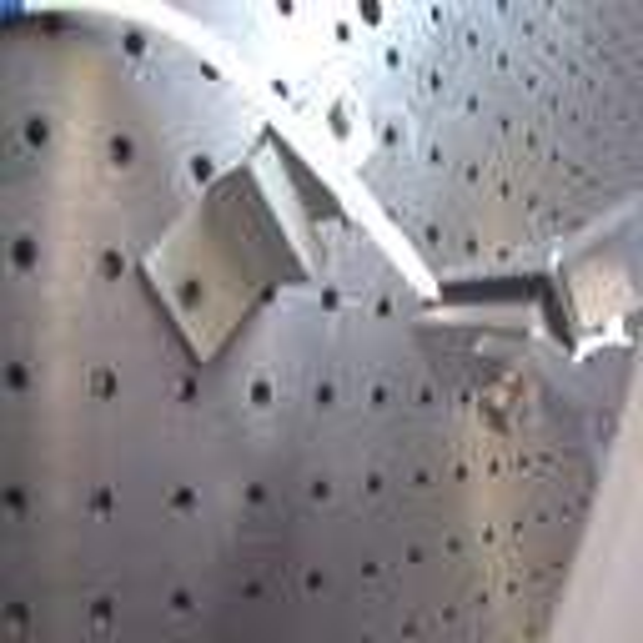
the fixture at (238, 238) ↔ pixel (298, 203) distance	23 millimetres
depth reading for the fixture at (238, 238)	149 millimetres
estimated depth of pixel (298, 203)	134 millimetres
